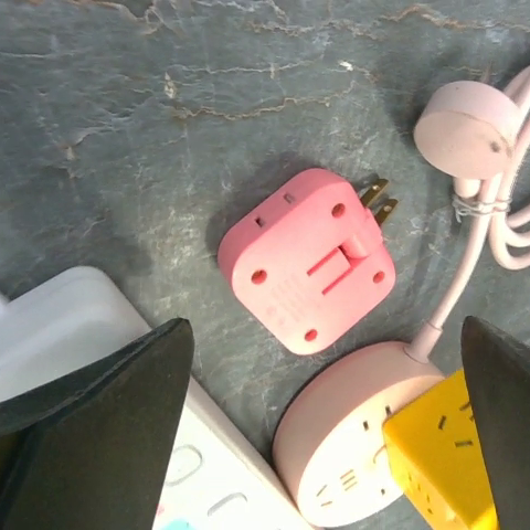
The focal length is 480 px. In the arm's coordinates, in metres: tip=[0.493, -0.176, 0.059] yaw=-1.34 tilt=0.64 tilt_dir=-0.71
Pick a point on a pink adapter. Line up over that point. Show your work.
Pink adapter: pixel (308, 275)
Where the gripper would land: (284, 284)
Gap right in the picture ~ 0.009 m
Gap up in the picture ~ 0.001 m
Picture right, in the arm's axes = (cos(yaw), sin(yaw)) = (cos(-1.34), sin(-1.34)) = (0.229, -0.973)
Picture up, in the arm's axes = (-sin(yaw), cos(yaw)) = (0.973, 0.229)
Move = gap right * picture right + gap up * picture up = 0.009 * (0.229, -0.973) + 0.001 * (0.973, 0.229) = (0.003, -0.009) m
Target = tip + move = (0.493, -0.176) + (0.003, -0.009) = (0.496, -0.185) m
Length of the move = sqrt(0.003**2 + (-0.009)**2) = 0.009 m
Already lined up (within 0.02 m)? 0.009 < 0.02, so yes
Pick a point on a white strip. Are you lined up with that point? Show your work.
White strip: pixel (44, 332)
Where the gripper would land: (284, 284)
Gap right in the picture ~ -0.073 m
Gap up in the picture ~ 0.015 m (measured in the arm's xy plane; from this camera angle, the point appears below the landing spot)
Picture right, in the arm's axes = (cos(yaw), sin(yaw)) = (cos(-1.34), sin(-1.34)) = (0.229, -0.973)
Picture up, in the arm's axes = (-sin(yaw), cos(yaw)) = (0.973, 0.229)
Move = gap right * picture right + gap up * picture up = -0.073 * (0.229, -0.973) + 0.015 * (0.973, 0.229) = (-0.002, 0.074) m
Target = tip + move = (0.493, -0.176) + (-0.002, 0.074) = (0.491, -0.102) m
Length of the move = sqrt((-0.002)**2 + 0.074**2) = 0.074 m
Lined up (within 0.02 m)? 0.074 >= 0.02, so no
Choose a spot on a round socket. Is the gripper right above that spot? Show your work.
Round socket: pixel (336, 447)
Where the gripper would land: (284, 284)
Gap right in the picture ~ 0.017 m
Gap up in the picture ~ -0.087 m
Picture right, in the arm's axes = (cos(yaw), sin(yaw)) = (cos(-1.34), sin(-1.34)) = (0.229, -0.973)
Picture up, in the arm's axes = (-sin(yaw), cos(yaw)) = (0.973, 0.229)
Move = gap right * picture right + gap up * picture up = 0.017 * (0.229, -0.973) + (-0.087) * (0.973, 0.229) = (-0.081, -0.036) m
Target = tip + move = (0.493, -0.176) + (-0.081, -0.036) = (0.412, -0.212) m
Length of the move = sqrt((-0.081)**2 + (-0.036)**2) = 0.089 m
Lined up (within 0.02 m)? 0.089 >= 0.02, so no
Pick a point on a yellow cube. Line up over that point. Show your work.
Yellow cube: pixel (435, 465)
Where the gripper would land: (284, 284)
Gap right in the picture ~ 0.048 m
Gap up in the picture ~ -0.086 m
Picture right, in the arm's axes = (cos(yaw), sin(yaw)) = (cos(-1.34), sin(-1.34)) = (0.229, -0.973)
Picture up, in the arm's axes = (-sin(yaw), cos(yaw)) = (0.973, 0.229)
Move = gap right * picture right + gap up * picture up = 0.048 * (0.229, -0.973) + (-0.086) * (0.973, 0.229) = (-0.073, -0.066) m
Target = tip + move = (0.493, -0.176) + (-0.073, -0.066) = (0.420, -0.242) m
Length of the move = sqrt((-0.073)**2 + (-0.066)**2) = 0.098 m
Already lined up (within 0.02 m)? 0.098 >= 0.02, so no
